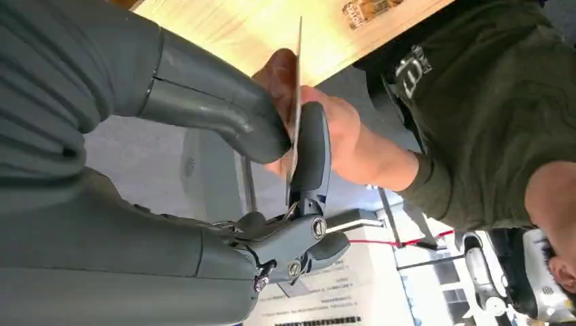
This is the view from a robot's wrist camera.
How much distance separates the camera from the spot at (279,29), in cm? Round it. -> Around 47cm.
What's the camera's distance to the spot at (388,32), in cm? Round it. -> Approximately 55cm.
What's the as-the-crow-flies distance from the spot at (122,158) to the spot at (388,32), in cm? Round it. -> Looks like 219cm.
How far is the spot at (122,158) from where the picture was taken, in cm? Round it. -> The spot at (122,158) sits about 219cm away.
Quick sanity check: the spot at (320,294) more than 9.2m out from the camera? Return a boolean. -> False
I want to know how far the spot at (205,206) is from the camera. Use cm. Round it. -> Somewhere near 126cm.
